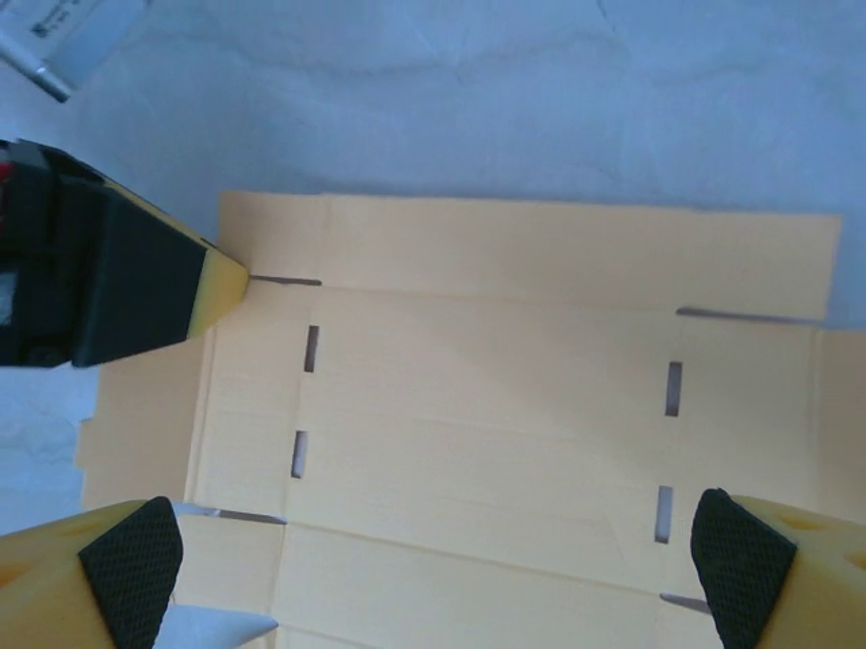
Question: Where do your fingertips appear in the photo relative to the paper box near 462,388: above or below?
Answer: below

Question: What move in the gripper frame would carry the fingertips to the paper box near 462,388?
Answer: 12 millimetres to the right, 46 millimetres down, 115 millimetres forward

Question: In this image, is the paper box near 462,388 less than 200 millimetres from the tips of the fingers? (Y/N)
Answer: Y

